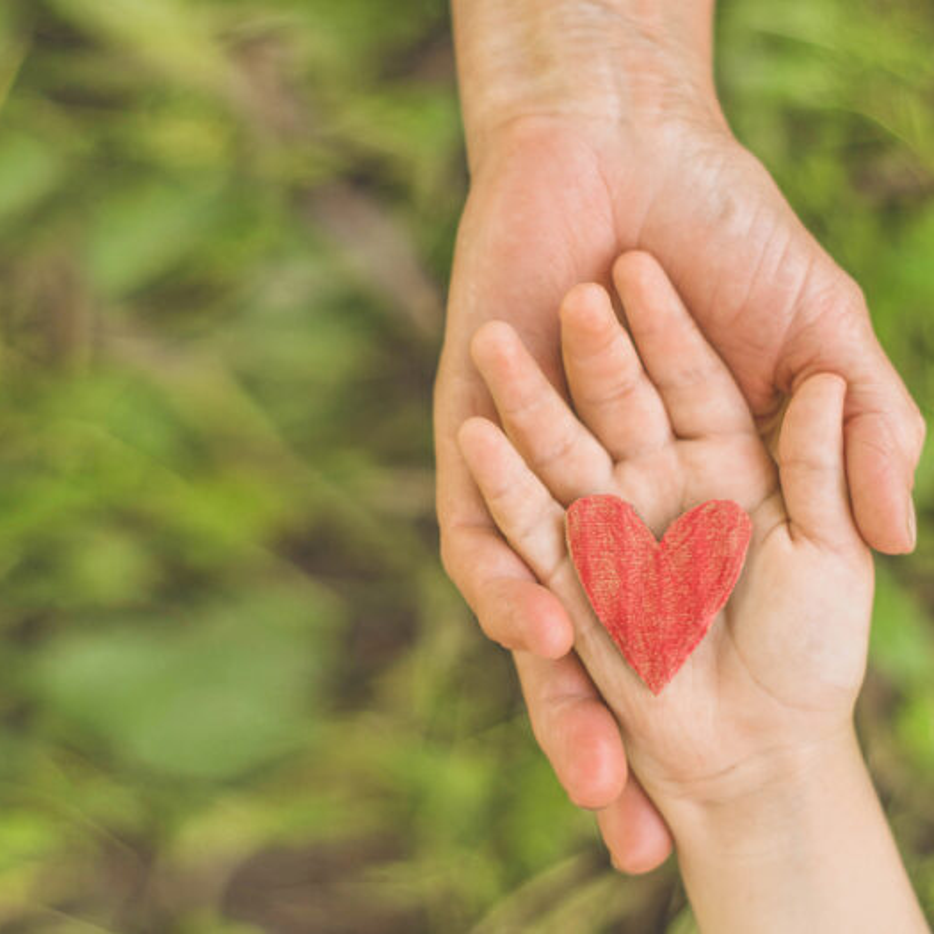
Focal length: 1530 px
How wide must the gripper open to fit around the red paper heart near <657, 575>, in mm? Roughly 41 millimeters.
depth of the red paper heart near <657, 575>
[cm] Roughly 34.7 centimeters.
